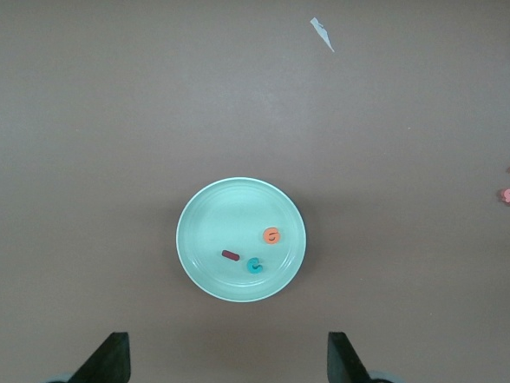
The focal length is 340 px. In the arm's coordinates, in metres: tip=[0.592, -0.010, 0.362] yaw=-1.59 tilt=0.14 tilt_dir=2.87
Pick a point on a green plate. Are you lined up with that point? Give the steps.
Green plate: at (221, 217)
Going straight down, the gripper lands at: (252, 199)
Offset right in the picture ≈ -0.048 m
Offset up in the picture ≈ -0.028 m
Picture right, in the arm's axes = (cos(yaw), sin(yaw)) = (cos(-1.59), sin(-1.59)) = (-0.019, -1.000)
Picture up, in the arm's axes = (-sin(yaw), cos(yaw)) = (1.000, -0.019)
Move = offset right × picture right + offset up × picture up = -0.048 × (-0.019, -1.000) + (-0.028) × (1.000, -0.019) = (-0.027, 0.049) m
Goal = tip + move = (0.592, -0.010) + (-0.027, 0.049) = (0.565, 0.039) m
Length of the move = √((-0.027)² + 0.049²) = 0.056 m
Lined up (within 0.02 m)? 0.056 ≥ 0.02, so no
